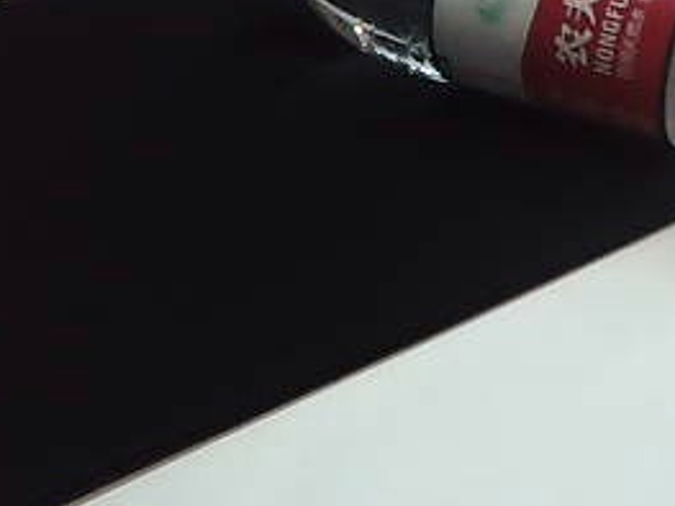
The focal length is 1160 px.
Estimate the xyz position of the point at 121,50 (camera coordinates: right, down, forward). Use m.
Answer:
(-0.081, -0.077, 0.471)

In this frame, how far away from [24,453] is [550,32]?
20.6cm

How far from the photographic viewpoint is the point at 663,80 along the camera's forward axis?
14.16 inches

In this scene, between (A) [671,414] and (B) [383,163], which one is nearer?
(A) [671,414]

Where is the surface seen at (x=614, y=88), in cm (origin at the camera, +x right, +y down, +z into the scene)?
(8.9, -5.3, 37.0)

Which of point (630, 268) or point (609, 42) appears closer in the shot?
point (630, 268)

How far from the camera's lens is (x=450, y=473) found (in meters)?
0.28

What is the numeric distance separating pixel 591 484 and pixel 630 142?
0.16 meters

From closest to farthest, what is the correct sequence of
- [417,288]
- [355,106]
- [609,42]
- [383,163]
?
1. [417,288]
2. [609,42]
3. [383,163]
4. [355,106]

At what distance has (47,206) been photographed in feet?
1.24

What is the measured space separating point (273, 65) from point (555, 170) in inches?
4.98

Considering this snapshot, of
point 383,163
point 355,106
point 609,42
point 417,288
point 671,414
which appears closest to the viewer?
point 671,414

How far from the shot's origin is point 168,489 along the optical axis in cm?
28.2

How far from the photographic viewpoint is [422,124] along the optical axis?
0.41m

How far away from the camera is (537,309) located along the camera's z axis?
0.33m

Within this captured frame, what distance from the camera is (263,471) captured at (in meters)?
0.28

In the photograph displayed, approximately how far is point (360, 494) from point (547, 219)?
0.414 feet

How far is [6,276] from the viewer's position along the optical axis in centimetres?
35.0

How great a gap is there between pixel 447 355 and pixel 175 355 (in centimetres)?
7.2

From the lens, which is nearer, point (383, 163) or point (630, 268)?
point (630, 268)

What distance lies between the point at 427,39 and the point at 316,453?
0.580 ft

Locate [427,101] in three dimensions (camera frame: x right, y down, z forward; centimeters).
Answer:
(3.3, -5.5, 42.9)

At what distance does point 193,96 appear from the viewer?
1.429 ft
